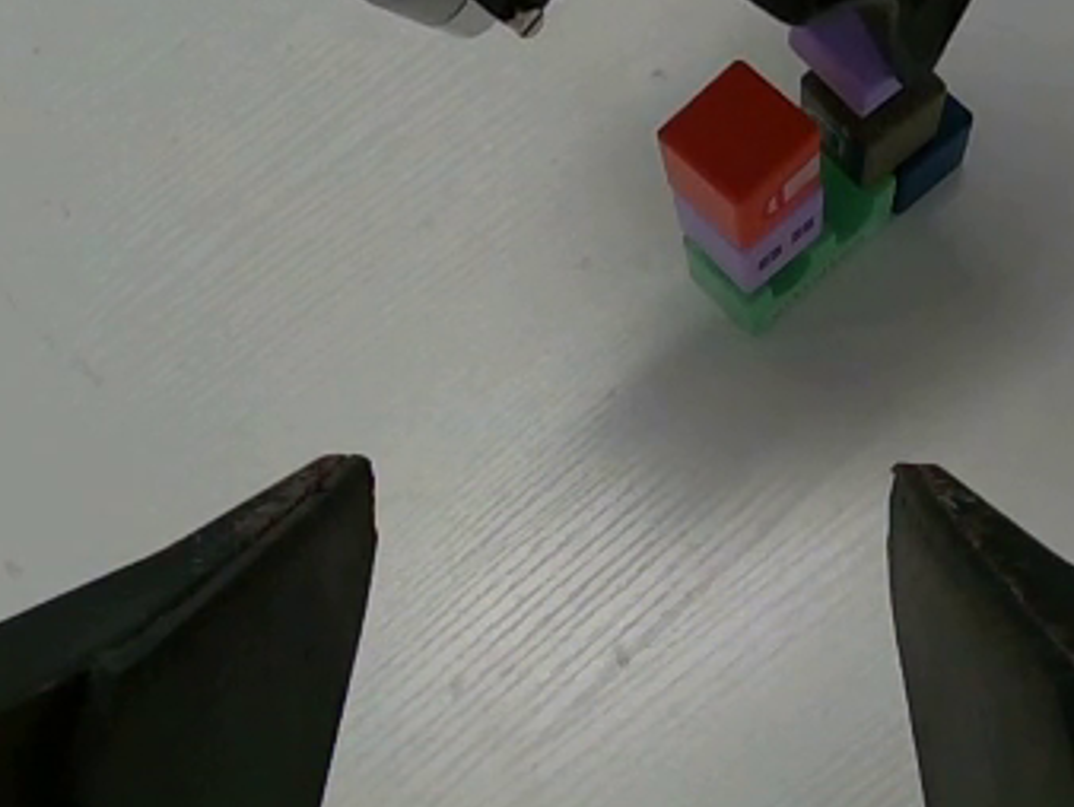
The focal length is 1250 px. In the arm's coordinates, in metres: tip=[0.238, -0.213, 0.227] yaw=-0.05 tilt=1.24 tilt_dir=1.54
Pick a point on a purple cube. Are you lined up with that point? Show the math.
Purple cube: pixel (751, 265)
Spot straight below the gripper: (701, 676)
Offset right in the picture: about 0.016 m
Offset up in the picture: about 0.101 m
Picture right, in the arm's axes = (cos(yaw), sin(yaw)) = (cos(-0.05), sin(-0.05)) = (0.999, -0.050)
Picture up, in the arm's axes = (-sin(yaw), cos(yaw)) = (0.050, 0.999)
Move = offset right * picture right + offset up * picture up = 0.016 * (0.999, -0.050) + 0.101 * (0.050, 0.999) = (0.021, 0.100) m
Target = tip + move = (0.238, -0.213) + (0.021, 0.100) = (0.259, -0.113) m
Distance to move = sqrt(0.021^2 + 0.100^2) = 0.102 m
Lined up (within 0.02 m)? 0.102 >= 0.02, so no
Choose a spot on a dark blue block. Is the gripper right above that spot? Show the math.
Dark blue block: pixel (935, 160)
Spot straight below the gripper: (701, 676)
Offset right in the picture: about 0.071 m
Offset up in the picture: about 0.146 m
Picture right, in the arm's axes = (cos(yaw), sin(yaw)) = (cos(-0.05), sin(-0.05)) = (0.999, -0.050)
Picture up, in the arm's axes = (-sin(yaw), cos(yaw)) = (0.050, 0.999)
Move = offset right * picture right + offset up * picture up = 0.071 * (0.999, -0.050) + 0.146 * (0.050, 0.999) = (0.078, 0.142) m
Target = tip + move = (0.238, -0.213) + (0.078, 0.142) = (0.316, -0.071) m
Distance to move = sqrt(0.078^2 + 0.142^2) = 0.162 m
Lined up (within 0.02 m)? 0.162 >= 0.02, so no
